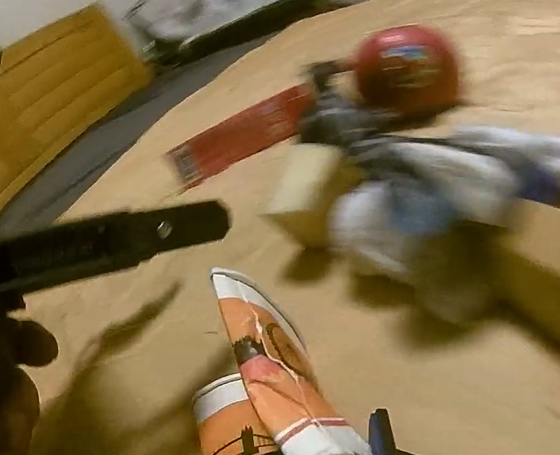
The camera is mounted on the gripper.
Question: Which is nearest the camera out of the surface at (95, 50) and the surface at (332, 193)? Answer in a sentence.
Answer: In this photo, of the surface at (95, 50) and the surface at (332, 193), the one closer to the camera is the surface at (332, 193).

Question: Find the distance between the surface at (548, 27) and the surface at (512, 351). A rough figure will do. Answer in a sentence.
Answer: From the surface at (548, 27) to the surface at (512, 351) it is 44 cm.

Question: Measure the straight-line distance from the surface at (237, 122) to the surface at (332, 193). A rough figure will do. Answer in a sentence.
Answer: The segment joining the surface at (237, 122) and the surface at (332, 193) has a length of 16 cm.

Question: Which one is closer to the lens, the surface at (387, 210) or the surface at (237, 122), in this image? Answer in a sentence.
Answer: Between the surface at (237, 122) and the surface at (387, 210), the nearer to the camera turns out to be the surface at (387, 210).

Question: What's the depth to the surface at (115, 169)? A rough figure will do. Answer in a sentence.
Answer: The z-distance from the camera to the surface at (115, 169) is 62 cm.

